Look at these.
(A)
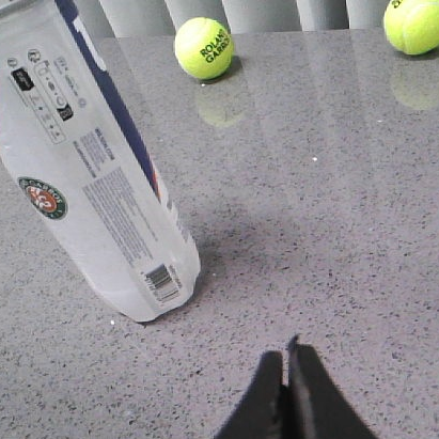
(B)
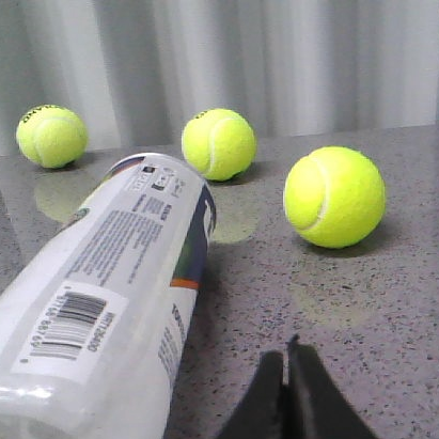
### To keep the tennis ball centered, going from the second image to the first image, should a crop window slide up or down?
up

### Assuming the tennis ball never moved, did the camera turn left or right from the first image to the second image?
left

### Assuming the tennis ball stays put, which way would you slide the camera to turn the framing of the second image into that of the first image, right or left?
right

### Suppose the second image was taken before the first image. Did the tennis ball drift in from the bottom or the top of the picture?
the bottom

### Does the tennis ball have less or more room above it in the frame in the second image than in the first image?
more

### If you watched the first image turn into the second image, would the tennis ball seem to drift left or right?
right

